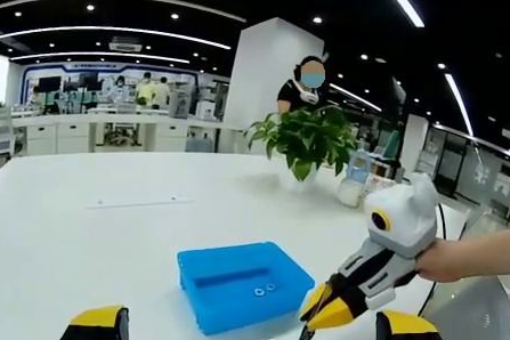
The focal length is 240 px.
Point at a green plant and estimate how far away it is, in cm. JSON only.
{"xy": [312, 138], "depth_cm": 72.0}
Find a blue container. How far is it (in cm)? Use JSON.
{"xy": [237, 286], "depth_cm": 35.4}
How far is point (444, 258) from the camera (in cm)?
20.3
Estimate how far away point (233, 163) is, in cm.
111.7
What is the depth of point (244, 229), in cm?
54.0
